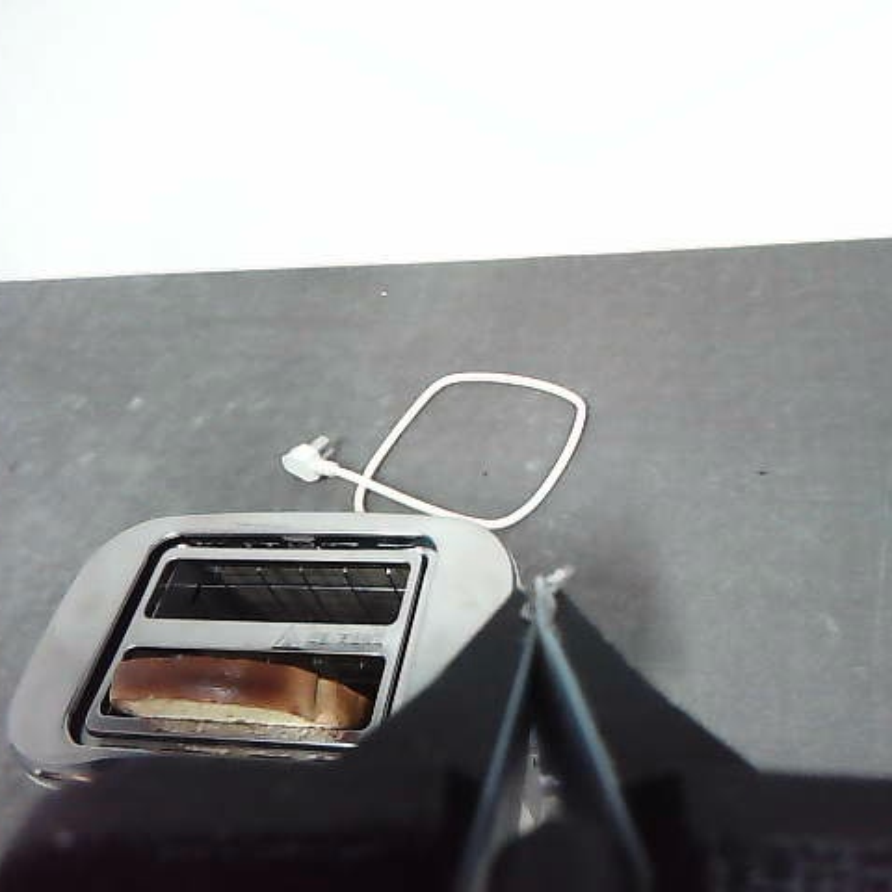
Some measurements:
**Question:** wondering how long the bread is
Measure in centimetres. Roughly is fine.
**Answer:** 11

**Question:** Not the pixel distance, the real one: how far is the toaster at [365, 603] from the bread at [184, 686] in centimetres? Roughly is fine.
**Answer:** 12

**Question:** Can you tell me which is farther away, the bread or the toaster?
**Answer:** toaster

